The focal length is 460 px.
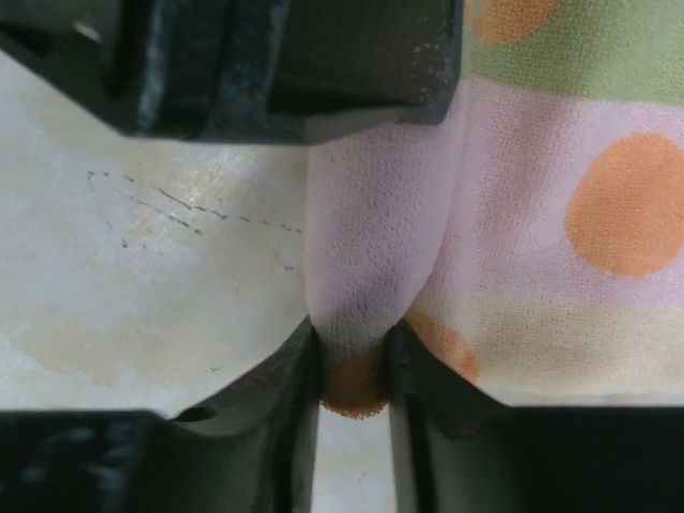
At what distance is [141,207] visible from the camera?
136 millimetres

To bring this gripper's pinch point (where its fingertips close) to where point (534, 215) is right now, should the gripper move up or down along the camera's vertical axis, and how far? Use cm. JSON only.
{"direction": "up", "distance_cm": 3.4}

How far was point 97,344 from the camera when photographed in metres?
0.15

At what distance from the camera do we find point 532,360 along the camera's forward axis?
0.471ft

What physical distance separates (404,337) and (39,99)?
0.12 m

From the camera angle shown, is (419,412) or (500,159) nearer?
(419,412)

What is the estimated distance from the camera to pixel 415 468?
74 millimetres

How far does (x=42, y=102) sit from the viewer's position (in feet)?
0.41

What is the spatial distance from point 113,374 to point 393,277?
9.6 centimetres

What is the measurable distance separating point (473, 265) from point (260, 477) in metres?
0.10

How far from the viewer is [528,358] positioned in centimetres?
14.4

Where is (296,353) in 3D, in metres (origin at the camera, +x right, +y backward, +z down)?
(-0.010, -0.107, 0.022)

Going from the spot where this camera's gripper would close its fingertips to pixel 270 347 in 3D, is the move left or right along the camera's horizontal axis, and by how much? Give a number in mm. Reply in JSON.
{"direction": "left", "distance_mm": 28}

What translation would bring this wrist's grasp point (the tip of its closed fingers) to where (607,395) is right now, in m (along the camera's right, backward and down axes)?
(0.085, -0.001, 0.026)

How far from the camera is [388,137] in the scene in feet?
0.36

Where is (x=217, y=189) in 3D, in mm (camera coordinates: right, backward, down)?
(-36, -137, -19)

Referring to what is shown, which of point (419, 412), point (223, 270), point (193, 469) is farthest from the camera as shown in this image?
point (223, 270)

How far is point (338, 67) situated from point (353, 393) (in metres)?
0.09

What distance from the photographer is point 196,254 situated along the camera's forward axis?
0.465 feet

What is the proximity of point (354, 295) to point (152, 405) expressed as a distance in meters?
0.08

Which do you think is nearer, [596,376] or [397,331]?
[397,331]

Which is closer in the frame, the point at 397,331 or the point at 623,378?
the point at 397,331

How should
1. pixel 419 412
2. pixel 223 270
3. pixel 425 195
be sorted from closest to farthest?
pixel 419 412 → pixel 425 195 → pixel 223 270

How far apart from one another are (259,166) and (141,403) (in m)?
0.09

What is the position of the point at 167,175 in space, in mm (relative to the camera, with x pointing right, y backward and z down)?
(-50, -134, -23)

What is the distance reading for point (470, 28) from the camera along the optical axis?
119 mm

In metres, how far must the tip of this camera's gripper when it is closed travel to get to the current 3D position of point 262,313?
0.03
